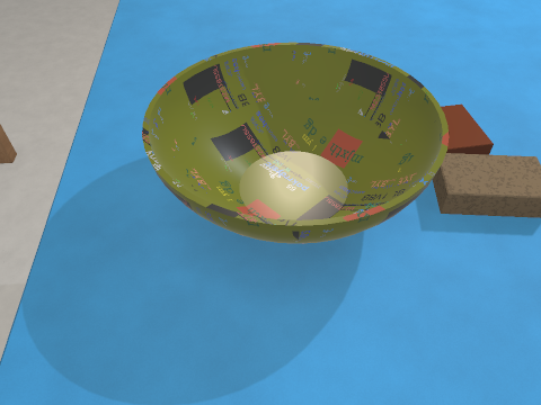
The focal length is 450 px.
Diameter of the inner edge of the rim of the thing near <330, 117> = 176 millimeters
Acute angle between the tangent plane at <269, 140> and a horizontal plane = 36°
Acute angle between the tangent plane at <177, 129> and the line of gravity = 33°
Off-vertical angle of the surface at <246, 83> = 32°
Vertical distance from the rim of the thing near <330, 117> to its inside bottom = 61 millimeters
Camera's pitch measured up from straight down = 44°
